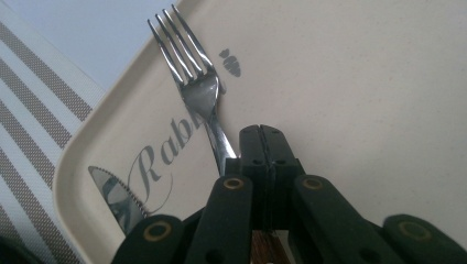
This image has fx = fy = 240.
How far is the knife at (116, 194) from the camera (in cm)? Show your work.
Real size ≈ 1.5 cm
Opposite edges: (106, 201), (128, 188)
Size in pixels = sqrt((128 - 106)^2 + (201 - 188)^2) = 26 px
Distance from the camera = focal length * real size / size in pixels = 240 * 1.5 / 26 = 13.8 cm
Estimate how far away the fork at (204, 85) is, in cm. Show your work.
Real size ≈ 2.3 cm
Opposite edges: (182, 96), (218, 80)
Size in pixels = sqrt((218 - 182)^2 + (96 - 80)^2) = 39 px
Distance from the camera = focal length * real size / size in pixels = 240 * 2.3 / 39 = 14.2 cm
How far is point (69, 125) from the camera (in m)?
0.16
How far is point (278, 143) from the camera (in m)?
0.09
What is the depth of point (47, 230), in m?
0.15
